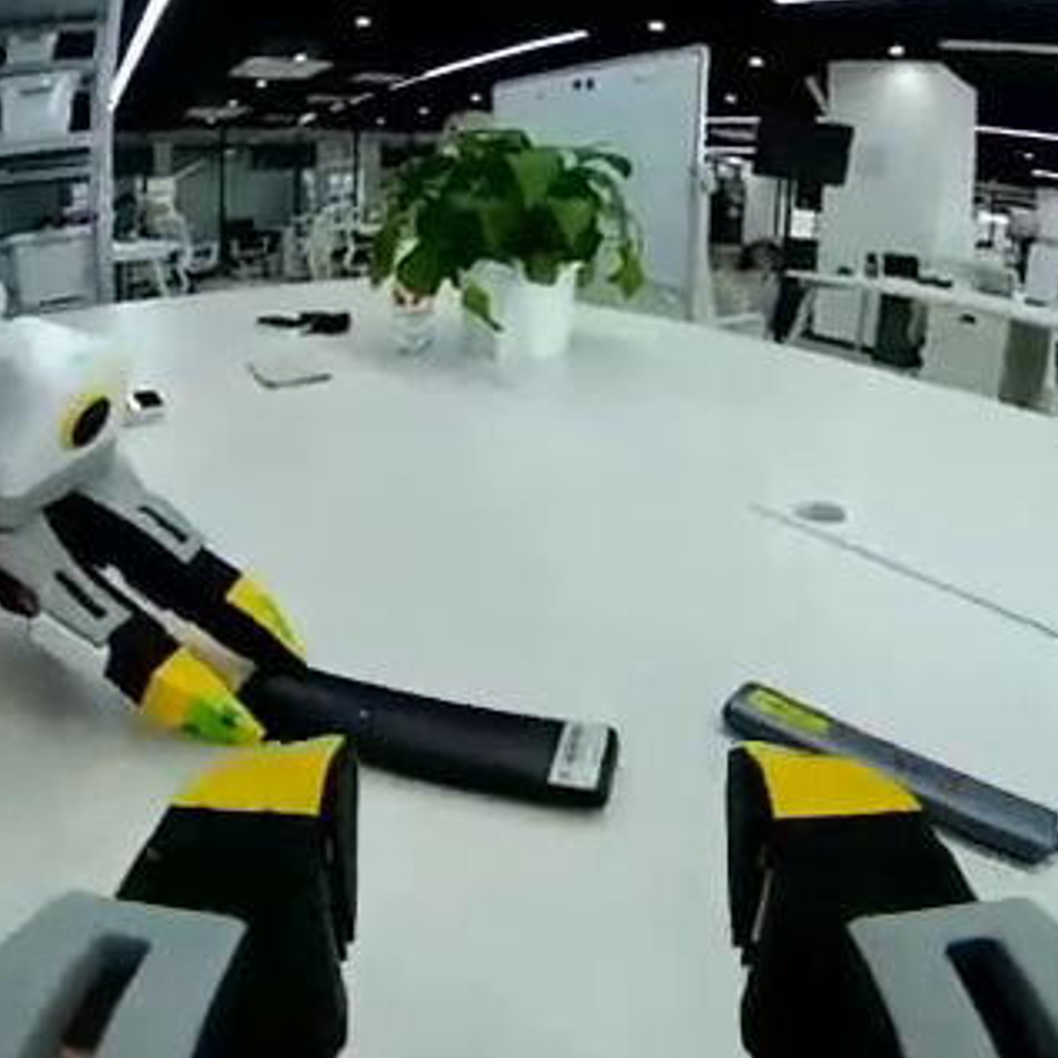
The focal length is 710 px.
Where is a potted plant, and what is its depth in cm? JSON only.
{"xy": [508, 218], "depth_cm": 74.7}
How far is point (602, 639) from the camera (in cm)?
32.1
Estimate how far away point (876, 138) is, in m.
4.781
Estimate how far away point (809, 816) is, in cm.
7.1
